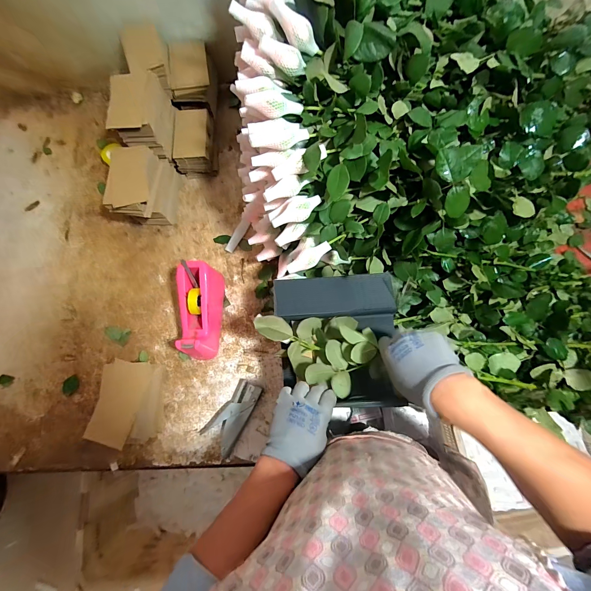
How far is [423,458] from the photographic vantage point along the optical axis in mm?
393

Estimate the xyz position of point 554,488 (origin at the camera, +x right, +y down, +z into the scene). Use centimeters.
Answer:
(25.4, 18.9, 28.0)

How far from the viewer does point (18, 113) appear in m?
0.824

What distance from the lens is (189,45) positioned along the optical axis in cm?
69.1

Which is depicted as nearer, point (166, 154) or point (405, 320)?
point (405, 320)

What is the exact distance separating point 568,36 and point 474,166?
27.3 cm

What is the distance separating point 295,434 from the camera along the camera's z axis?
39.8 cm

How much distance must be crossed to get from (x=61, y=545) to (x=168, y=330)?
1.509 meters

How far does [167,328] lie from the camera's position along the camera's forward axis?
0.661m

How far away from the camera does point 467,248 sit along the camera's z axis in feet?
2.018

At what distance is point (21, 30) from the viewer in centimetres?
68.6

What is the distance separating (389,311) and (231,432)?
398mm

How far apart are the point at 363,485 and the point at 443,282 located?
442 millimetres

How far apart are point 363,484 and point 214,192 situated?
2.319 feet

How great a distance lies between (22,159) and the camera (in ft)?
2.584

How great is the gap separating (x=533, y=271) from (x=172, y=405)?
81.1 centimetres

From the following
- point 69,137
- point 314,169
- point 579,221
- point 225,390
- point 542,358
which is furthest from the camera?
point 69,137

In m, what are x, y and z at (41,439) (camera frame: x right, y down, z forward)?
(-0.534, 0.301, 0.600)

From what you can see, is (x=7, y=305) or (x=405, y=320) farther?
(x=7, y=305)

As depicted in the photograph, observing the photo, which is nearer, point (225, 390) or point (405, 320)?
point (405, 320)

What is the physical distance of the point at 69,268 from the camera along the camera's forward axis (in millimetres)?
703

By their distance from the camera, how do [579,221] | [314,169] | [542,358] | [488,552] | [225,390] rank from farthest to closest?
[579,221] → [225,390] → [542,358] → [314,169] → [488,552]

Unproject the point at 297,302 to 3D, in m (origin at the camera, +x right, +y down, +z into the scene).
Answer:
(0.004, 0.013, 0.504)
